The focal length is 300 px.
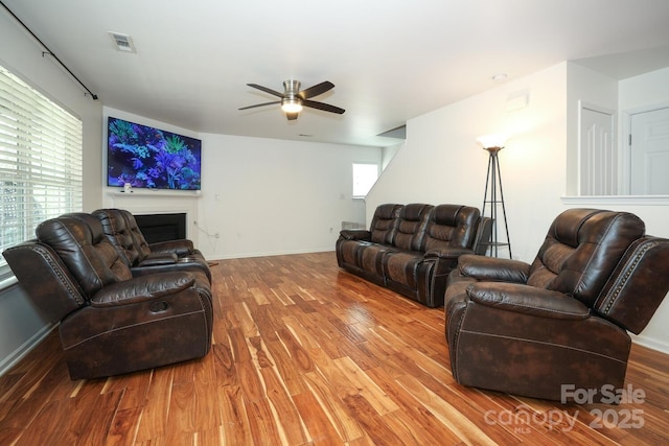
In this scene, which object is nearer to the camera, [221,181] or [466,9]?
[466,9]

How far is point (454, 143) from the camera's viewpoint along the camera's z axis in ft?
13.2

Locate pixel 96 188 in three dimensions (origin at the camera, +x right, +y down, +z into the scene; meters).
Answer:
(-3.00, -0.44, 3.82)

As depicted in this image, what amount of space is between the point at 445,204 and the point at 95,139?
4510 mm

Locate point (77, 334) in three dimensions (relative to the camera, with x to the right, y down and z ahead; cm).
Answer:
(-146, 64, 172)

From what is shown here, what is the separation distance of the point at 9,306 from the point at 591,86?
5209mm

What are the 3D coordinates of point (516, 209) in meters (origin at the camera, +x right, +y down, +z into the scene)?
(2.00, -0.15, 3.32)

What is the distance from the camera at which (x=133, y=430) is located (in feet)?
4.67

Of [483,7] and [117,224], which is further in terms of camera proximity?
[117,224]

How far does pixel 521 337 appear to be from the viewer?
156 centimetres

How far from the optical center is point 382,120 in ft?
15.9

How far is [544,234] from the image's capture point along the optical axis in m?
3.07

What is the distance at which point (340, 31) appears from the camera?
229 cm

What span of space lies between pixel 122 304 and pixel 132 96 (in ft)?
9.91

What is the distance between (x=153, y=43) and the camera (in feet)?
8.04

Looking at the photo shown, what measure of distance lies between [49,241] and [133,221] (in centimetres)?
168

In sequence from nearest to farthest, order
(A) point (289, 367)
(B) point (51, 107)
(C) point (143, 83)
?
(A) point (289, 367) < (B) point (51, 107) < (C) point (143, 83)

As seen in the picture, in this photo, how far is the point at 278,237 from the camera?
20.6 feet

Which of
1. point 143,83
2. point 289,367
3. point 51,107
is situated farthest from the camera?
point 143,83

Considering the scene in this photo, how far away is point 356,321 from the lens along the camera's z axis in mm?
2727

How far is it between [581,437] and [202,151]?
233 inches

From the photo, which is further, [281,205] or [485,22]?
[281,205]

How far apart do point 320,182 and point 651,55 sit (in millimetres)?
5104
